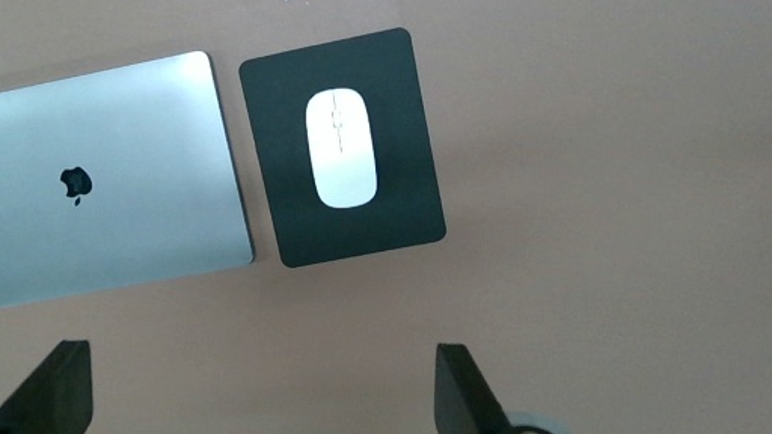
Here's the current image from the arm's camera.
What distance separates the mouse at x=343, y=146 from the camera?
The scene depth at the mouse at x=343, y=146 is 55.3 centimeters.
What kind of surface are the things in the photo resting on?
They are on a plain, flat, brownish-beige surface.
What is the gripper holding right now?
The gripper isn't holding anything.
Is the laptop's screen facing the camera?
No, its lid is closed.
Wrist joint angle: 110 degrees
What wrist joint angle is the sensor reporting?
The sensor reports a wrist joint angle of 110 degrees.
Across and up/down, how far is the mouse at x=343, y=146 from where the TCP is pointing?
Aiming the tool tip at the mouse at x=343, y=146 without moving forward requires 4.8 centimeters to the right and 1.8 centimeters up.
